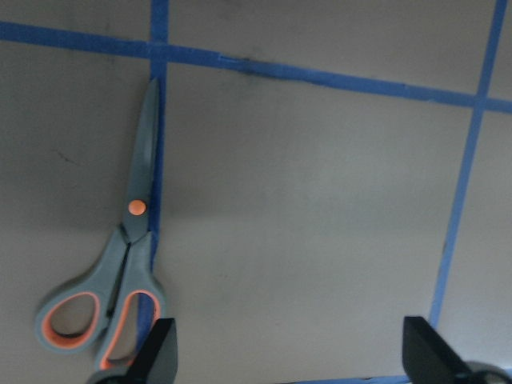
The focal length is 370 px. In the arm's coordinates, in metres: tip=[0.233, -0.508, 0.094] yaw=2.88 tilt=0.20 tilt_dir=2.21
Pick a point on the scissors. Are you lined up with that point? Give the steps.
Scissors: at (120, 276)
Going straight down, the gripper lands at: (252, 243)
Error right in the picture ~ -0.088 m
Error up in the picture ~ -0.014 m
Picture right, in the arm's axes = (cos(yaw), sin(yaw)) = (cos(2.88), sin(2.88)) = (-0.966, 0.259)
Picture up, in the arm's axes = (-sin(yaw), cos(yaw)) = (-0.259, -0.966)
Move = error right * picture right + error up * picture up = -0.088 * (-0.966, 0.259) + (-0.014) * (-0.259, -0.966) = (0.089, -0.009) m
Goal = tip + move = (0.233, -0.508) + (0.089, -0.009) = (0.322, -0.517) m
Length of the move = sqrt(0.089**2 + (-0.009)**2) = 0.089 m
Lined up (within 0.02 m)? 0.089 >= 0.02, so no
